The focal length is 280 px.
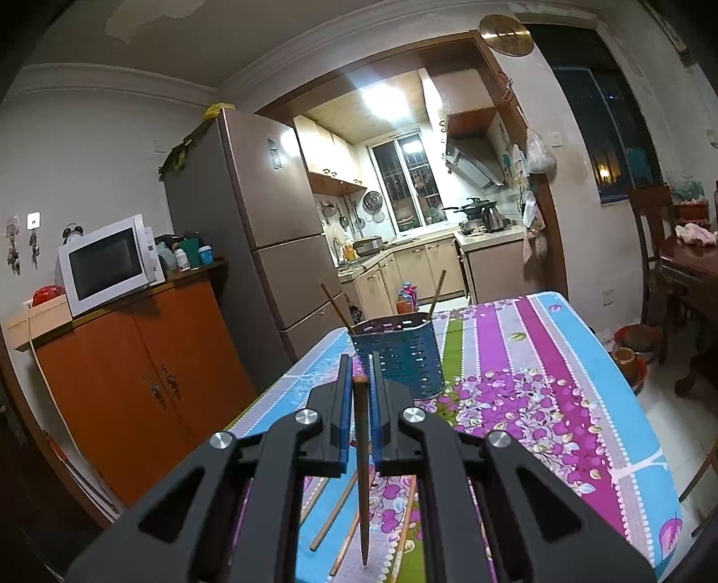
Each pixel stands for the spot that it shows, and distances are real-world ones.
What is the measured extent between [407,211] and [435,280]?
1105 millimetres

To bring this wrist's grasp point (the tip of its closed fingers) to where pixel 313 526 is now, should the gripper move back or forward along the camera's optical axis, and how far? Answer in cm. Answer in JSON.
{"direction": "forward", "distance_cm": 12.1}

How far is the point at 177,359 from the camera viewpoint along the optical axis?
84.6cm

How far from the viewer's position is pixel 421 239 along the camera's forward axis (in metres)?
3.19

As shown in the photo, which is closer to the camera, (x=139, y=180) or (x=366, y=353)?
(x=366, y=353)

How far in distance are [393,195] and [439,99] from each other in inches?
84.20

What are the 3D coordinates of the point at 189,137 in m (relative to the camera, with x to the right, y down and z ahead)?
(-0.874, -0.813, 1.024)

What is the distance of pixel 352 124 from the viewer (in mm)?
2754

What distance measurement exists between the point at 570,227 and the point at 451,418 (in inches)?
56.84

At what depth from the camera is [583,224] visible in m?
1.16

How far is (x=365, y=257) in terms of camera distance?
3.03 m

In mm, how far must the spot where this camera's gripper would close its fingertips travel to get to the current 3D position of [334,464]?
69

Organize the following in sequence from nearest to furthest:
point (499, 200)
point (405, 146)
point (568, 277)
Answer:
point (568, 277)
point (499, 200)
point (405, 146)

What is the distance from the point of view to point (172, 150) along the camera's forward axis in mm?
1048

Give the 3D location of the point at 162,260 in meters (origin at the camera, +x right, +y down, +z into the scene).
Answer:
(-0.804, -0.146, 0.894)

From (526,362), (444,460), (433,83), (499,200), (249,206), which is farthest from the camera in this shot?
(499,200)

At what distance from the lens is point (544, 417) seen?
0.30 meters

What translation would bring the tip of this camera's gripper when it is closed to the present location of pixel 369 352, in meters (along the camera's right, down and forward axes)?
(0.013, 0.059, 0.339)

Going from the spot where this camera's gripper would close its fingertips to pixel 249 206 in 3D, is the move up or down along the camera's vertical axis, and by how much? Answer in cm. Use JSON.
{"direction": "up", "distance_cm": 40.8}

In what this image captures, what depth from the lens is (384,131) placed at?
3204mm

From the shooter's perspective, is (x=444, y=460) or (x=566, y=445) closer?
(x=444, y=460)

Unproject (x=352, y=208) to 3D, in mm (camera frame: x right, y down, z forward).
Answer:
(-121, -1228, 3701)

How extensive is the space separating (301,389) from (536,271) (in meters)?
1.68

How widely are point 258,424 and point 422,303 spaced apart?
302.7cm

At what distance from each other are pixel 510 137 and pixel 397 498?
1.89m

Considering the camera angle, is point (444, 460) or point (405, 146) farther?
point (405, 146)

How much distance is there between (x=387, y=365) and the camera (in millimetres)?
462
